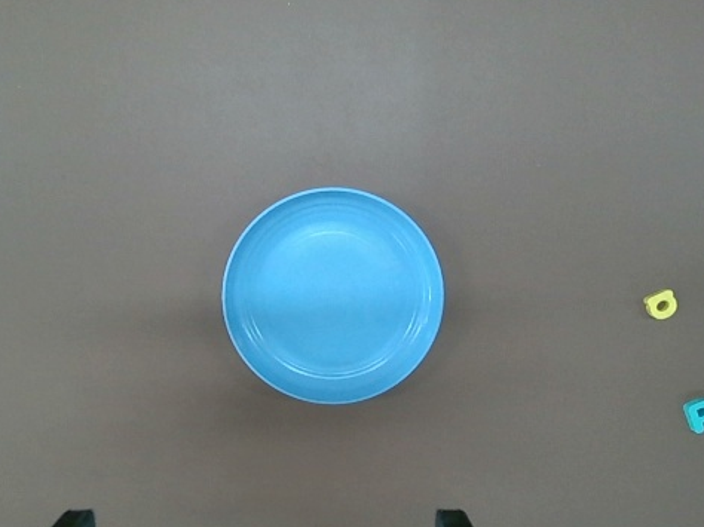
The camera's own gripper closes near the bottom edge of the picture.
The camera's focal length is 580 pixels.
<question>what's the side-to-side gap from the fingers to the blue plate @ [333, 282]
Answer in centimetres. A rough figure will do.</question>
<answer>4 cm to the right</answer>
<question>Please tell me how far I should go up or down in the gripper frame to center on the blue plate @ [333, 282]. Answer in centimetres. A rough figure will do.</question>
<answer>5 cm up</answer>
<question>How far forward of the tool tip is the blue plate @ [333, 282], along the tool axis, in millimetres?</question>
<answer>370 mm</answer>
